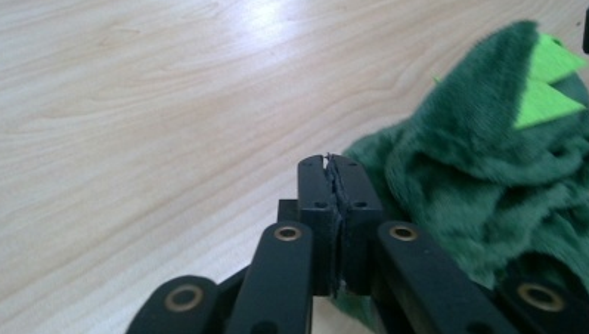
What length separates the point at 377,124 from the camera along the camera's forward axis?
233 millimetres

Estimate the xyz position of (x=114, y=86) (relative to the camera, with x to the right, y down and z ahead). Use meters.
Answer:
(-0.131, -0.059, 0.231)

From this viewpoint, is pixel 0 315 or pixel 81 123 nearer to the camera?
pixel 0 315

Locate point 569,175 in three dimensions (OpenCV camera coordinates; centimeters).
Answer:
(13.4, 0.4, 15.5)

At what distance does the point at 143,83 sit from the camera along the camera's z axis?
235 millimetres

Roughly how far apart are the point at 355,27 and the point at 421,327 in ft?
0.93

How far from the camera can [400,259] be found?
6.3cm

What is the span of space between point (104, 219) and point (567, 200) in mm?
245

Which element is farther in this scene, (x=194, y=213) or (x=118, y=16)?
(x=118, y=16)

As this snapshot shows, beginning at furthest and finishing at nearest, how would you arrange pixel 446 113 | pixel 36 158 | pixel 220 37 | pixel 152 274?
pixel 220 37 > pixel 36 158 > pixel 152 274 > pixel 446 113

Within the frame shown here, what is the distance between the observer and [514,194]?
15.0cm

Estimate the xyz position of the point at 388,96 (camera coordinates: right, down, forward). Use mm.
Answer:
(73, -54, 248)

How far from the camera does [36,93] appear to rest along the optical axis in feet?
0.73

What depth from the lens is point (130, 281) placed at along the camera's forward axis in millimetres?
168

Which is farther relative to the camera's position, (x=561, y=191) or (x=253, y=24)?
(x=253, y=24)

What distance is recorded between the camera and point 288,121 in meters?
0.23

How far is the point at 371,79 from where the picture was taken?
25.5 cm

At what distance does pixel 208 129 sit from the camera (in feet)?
0.72

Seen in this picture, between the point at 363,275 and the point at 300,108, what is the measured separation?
0.17 meters

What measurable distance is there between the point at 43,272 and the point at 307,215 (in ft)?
0.55

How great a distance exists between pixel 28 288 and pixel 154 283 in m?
0.06

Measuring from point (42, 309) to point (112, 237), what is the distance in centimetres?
4.4

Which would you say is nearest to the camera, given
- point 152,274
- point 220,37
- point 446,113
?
point 446,113
